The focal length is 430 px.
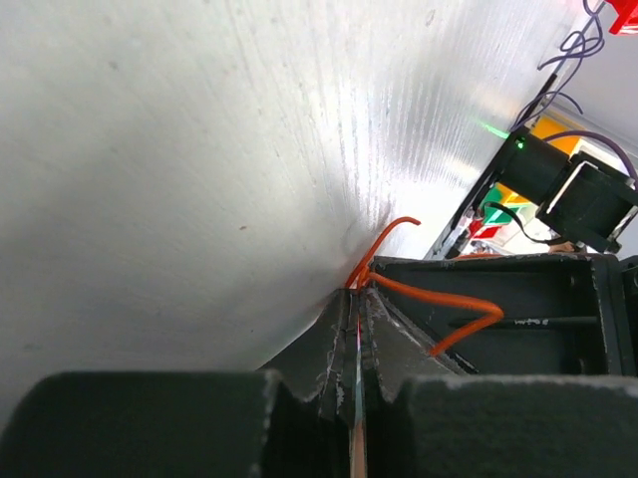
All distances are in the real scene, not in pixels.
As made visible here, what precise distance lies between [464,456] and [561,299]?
15.1 centimetres

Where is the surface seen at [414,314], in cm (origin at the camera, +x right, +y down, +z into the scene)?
(3.7, 2.9, 16.3)

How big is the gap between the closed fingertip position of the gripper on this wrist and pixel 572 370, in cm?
8.4

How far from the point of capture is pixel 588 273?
0.148m

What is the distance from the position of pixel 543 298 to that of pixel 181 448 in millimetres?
157

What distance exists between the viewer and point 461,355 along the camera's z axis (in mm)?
159

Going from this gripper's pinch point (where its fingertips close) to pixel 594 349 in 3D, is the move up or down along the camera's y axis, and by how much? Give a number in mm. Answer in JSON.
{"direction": "down", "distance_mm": 20}

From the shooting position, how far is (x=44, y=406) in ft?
0.111

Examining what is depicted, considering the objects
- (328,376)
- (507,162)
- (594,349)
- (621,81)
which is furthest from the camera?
(621,81)

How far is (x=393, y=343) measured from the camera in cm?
9.1

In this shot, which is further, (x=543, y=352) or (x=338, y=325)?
(x=543, y=352)

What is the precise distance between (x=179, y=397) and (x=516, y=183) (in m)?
0.468

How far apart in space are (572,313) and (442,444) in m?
0.152

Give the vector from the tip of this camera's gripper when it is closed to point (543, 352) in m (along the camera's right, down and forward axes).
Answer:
(0.070, 0.022, 0.004)

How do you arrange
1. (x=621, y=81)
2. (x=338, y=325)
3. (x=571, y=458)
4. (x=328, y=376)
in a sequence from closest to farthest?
(x=571, y=458) < (x=328, y=376) < (x=338, y=325) < (x=621, y=81)

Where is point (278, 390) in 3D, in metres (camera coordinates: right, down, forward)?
(-0.003, 0.012, 0.034)

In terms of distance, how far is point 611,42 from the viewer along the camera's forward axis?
582mm

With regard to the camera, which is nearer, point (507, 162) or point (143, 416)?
point (143, 416)

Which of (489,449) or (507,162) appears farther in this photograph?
(507,162)

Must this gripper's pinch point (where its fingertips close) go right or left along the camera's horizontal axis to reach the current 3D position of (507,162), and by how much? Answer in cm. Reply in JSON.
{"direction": "right", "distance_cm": 18.3}

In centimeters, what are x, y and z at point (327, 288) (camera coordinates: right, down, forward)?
(0.3, 1.6, 14.2)

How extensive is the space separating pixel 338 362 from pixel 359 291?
5.7cm

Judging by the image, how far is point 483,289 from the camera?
160 mm

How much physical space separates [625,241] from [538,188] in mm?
100

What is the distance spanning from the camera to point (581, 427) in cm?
2.9

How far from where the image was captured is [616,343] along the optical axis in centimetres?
14.1

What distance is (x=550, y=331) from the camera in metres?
0.154
